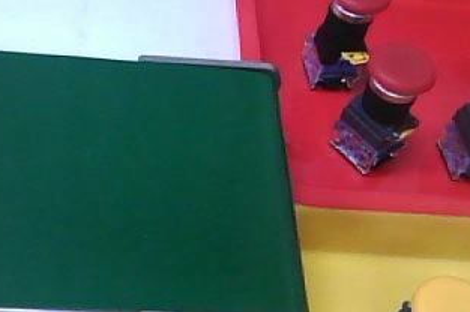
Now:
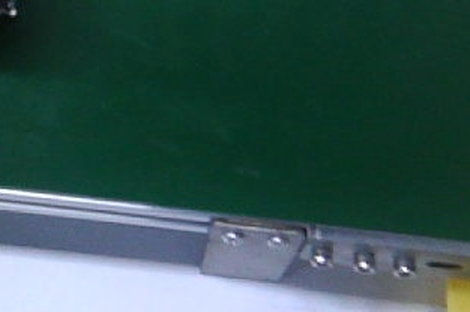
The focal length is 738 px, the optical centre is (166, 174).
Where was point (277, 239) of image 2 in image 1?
out of view
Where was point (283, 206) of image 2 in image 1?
[115, 301]
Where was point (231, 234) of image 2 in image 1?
out of view
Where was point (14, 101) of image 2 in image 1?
out of view
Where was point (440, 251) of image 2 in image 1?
out of view
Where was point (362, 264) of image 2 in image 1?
out of view
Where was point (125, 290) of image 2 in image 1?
out of view
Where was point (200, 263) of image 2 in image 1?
out of view
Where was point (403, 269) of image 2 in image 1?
out of view
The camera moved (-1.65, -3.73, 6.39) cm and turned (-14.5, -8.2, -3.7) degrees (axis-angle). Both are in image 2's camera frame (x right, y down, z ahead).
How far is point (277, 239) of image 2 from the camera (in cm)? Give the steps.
Same point in image 1: out of view, so can't triangulate
Depth by eye ≈ 25.4 cm
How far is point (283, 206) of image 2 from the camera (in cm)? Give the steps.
Same point in image 1: (115, 301)
Lens distortion: small
Without the rotation = (115, 301) rotated by (14.5, 8.2, 3.7) degrees = (219, 113)
Disparity in y = 113 − 206 = -93 px
Pixels from centre = 113 − 174 = -61 px
Depth = (focal length × move down − pixels from centre × move ahead) ÷ disparity = (738 × (-3.73) − (-61) × 6.39) ÷ (-93) = (-2752.74 − (-389.79)) ÷ (-93) = -2362.95 ÷ (-93) = 25.4 cm
